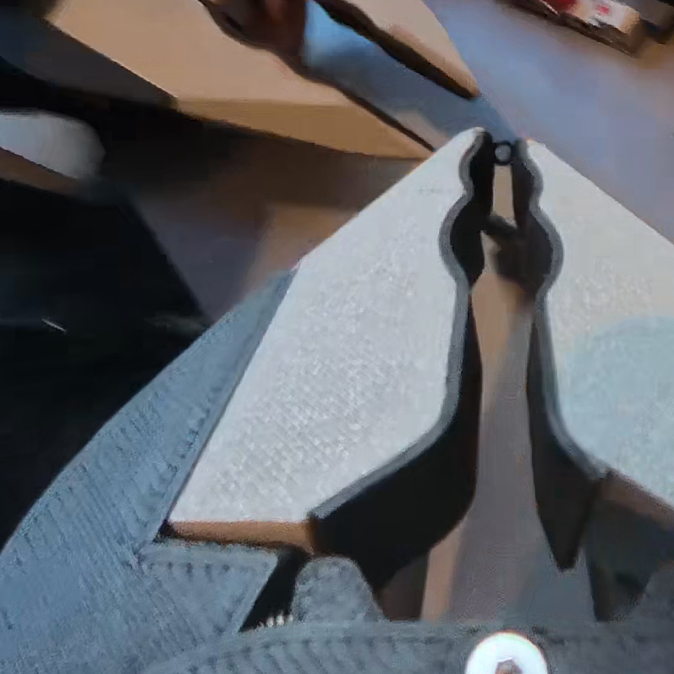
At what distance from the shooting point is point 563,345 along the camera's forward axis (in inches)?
3.22

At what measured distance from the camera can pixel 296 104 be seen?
0.535 feet

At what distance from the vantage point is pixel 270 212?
277 mm

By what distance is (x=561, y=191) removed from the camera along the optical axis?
0.106m

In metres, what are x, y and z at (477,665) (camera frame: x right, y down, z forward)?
(0.011, 0.024, 0.055)

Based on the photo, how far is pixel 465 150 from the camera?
120 millimetres

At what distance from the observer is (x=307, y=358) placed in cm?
8.7

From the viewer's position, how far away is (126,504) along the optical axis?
77 millimetres

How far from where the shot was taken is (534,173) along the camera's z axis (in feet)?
0.367

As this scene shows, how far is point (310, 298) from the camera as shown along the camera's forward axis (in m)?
0.095
